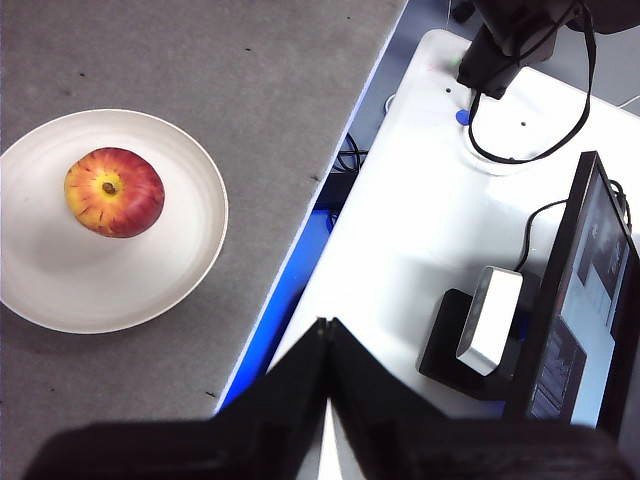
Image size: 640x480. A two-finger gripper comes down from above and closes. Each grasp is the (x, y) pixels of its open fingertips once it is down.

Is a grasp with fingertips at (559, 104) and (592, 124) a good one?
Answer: Yes

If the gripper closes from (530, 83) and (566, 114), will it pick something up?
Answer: No

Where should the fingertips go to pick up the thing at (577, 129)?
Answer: [[557, 126], [579, 142]]

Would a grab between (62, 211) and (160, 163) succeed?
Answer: Yes

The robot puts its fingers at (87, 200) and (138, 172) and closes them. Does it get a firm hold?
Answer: No

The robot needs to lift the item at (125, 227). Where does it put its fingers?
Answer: [[67, 224], [168, 170]]

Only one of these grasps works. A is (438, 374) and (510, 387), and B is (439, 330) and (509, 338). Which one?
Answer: B

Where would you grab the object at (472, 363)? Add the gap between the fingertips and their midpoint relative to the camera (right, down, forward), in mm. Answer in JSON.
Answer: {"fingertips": [[447, 302], [515, 325]], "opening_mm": 59, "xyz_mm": [125, 60, 370]}

